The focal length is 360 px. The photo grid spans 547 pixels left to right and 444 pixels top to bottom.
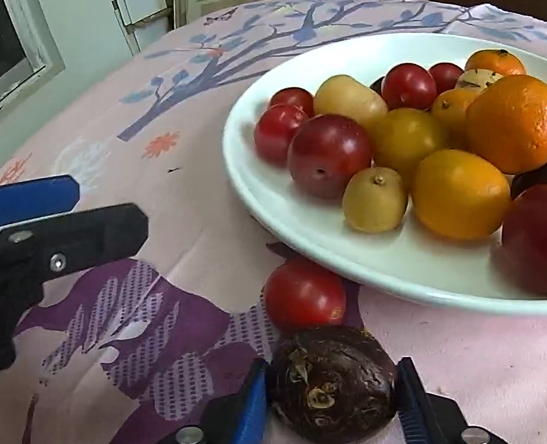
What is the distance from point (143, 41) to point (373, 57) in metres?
1.36

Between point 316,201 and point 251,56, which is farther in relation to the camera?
point 251,56

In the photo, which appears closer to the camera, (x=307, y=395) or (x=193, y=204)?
(x=307, y=395)

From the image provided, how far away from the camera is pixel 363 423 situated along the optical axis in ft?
0.31

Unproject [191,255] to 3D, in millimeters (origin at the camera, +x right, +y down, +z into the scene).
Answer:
(-41, 16, 180)

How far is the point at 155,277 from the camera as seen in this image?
0.18 metres

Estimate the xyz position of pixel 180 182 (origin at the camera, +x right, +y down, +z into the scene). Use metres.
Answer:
(-0.059, -0.025, 0.225)

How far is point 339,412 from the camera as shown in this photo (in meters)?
0.09

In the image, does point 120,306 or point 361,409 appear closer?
point 361,409

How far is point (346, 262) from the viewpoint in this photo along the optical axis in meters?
0.11

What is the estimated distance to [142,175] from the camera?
24.5cm

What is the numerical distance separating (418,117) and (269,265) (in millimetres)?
94

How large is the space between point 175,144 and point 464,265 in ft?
0.70

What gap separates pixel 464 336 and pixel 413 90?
121 mm

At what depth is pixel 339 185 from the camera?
6.21 inches

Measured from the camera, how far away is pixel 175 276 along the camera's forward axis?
174 millimetres

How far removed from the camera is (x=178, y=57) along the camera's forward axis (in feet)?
1.41
